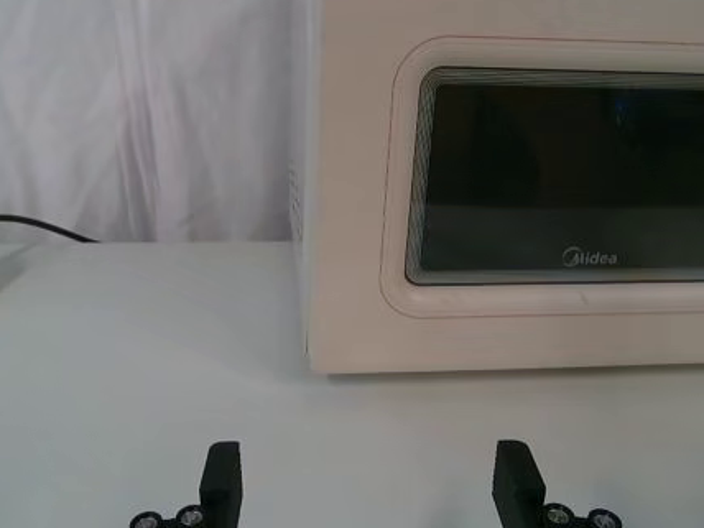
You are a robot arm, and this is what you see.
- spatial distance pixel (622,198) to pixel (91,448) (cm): 33.1
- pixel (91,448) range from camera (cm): 35.3
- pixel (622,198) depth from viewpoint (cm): 38.3
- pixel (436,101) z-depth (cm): 34.0
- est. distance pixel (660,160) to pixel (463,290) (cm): 13.5
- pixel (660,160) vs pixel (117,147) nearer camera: pixel (660,160)
